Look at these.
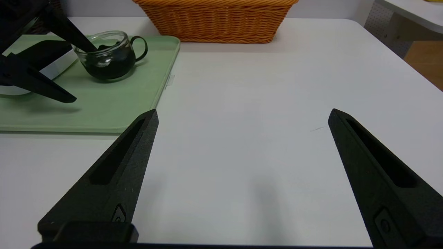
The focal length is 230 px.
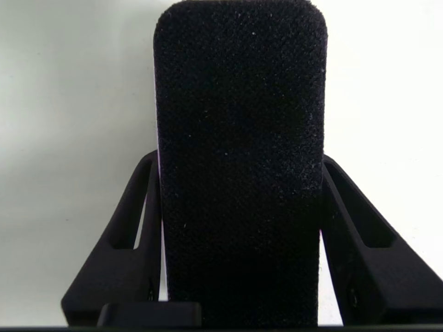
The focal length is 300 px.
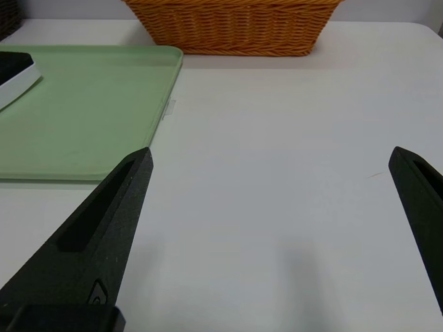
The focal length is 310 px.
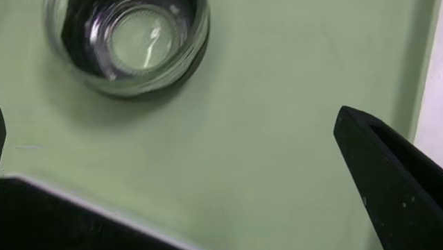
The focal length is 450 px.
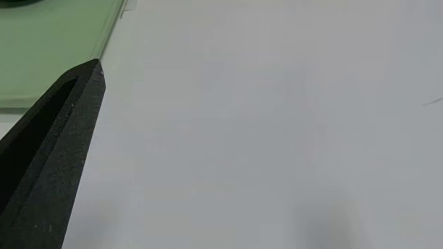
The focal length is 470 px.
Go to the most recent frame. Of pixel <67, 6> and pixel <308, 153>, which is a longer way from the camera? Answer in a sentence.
Pixel <67, 6> is the more distant one.
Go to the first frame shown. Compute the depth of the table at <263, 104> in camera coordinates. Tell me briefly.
Around 12.1 inches.
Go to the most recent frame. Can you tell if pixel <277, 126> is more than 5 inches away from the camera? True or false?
true
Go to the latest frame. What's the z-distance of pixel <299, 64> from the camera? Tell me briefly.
Approximately 11.6 inches.
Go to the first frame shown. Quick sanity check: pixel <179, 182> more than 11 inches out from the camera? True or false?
false
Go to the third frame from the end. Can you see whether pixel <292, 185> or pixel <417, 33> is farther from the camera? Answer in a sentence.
The more distant is pixel <417, 33>.
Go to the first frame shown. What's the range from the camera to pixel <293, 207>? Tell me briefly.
Estimated at 7.8 inches.
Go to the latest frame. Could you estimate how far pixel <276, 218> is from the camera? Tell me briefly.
About 8.6 inches.
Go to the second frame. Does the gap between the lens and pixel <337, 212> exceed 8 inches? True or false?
false
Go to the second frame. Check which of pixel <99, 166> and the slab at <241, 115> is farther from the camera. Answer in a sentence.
Pixel <99, 166>, it's more distant.
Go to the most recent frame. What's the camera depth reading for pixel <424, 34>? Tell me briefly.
Roughly 12.3 inches.
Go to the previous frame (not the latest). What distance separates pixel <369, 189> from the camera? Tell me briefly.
4.5 inches from the camera.
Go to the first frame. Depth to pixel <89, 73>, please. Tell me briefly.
About 13.2 inches from the camera.
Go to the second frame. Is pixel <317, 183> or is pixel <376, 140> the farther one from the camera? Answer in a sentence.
Pixel <376, 140> is further.
